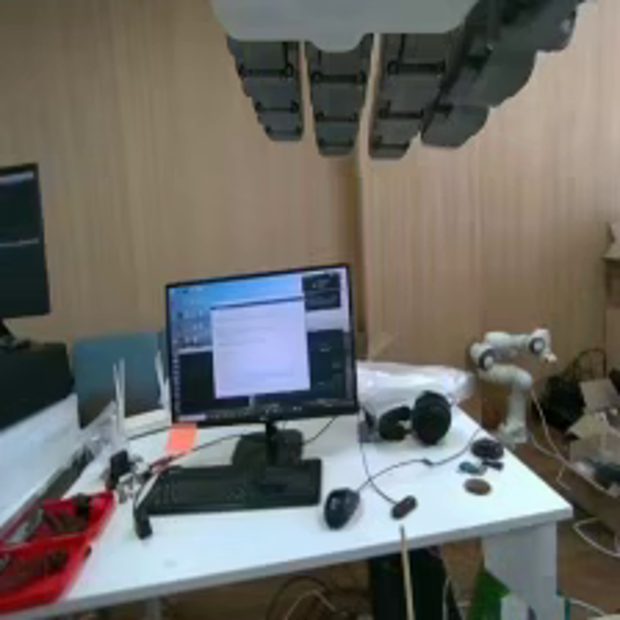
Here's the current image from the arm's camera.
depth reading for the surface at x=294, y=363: 1.1 meters
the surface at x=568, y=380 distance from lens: 3.0 meters
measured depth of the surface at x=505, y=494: 0.8 meters
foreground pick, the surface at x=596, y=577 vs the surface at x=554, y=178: The surface at x=596, y=577
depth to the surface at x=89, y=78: 2.6 meters
